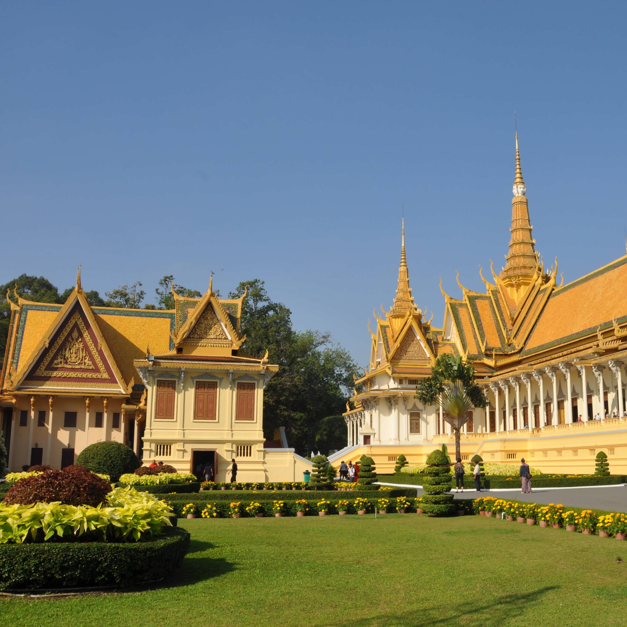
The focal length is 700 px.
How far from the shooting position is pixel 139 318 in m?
44.5

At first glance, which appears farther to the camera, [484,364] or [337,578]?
[484,364]

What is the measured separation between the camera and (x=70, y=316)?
3875 cm

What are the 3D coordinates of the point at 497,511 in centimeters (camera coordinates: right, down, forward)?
(466, 504, 1766)

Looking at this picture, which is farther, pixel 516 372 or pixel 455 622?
pixel 516 372

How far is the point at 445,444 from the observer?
44.0m

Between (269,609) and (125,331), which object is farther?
(125,331)

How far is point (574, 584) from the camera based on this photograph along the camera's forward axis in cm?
940

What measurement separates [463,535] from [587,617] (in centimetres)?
679

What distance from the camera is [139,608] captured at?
8078 millimetres

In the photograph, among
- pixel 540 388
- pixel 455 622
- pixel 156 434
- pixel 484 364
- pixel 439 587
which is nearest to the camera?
pixel 455 622

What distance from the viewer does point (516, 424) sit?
46469 millimetres

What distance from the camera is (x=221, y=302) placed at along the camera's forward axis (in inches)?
1540

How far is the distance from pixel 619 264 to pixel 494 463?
15.0 metres

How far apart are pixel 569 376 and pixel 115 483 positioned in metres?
24.5

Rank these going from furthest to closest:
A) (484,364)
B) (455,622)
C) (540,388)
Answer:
(484,364) > (540,388) > (455,622)

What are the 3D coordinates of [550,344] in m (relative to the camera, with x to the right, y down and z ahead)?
(14.94, 1.96, 43.84)

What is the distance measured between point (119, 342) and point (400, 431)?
20.5 meters

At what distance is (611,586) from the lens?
9.22 metres

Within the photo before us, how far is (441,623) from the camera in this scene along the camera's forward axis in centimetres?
758

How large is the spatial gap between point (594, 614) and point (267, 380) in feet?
90.9

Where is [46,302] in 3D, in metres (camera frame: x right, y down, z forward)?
(-26.19, -1.05, 68.25)

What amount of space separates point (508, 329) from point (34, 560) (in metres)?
46.4
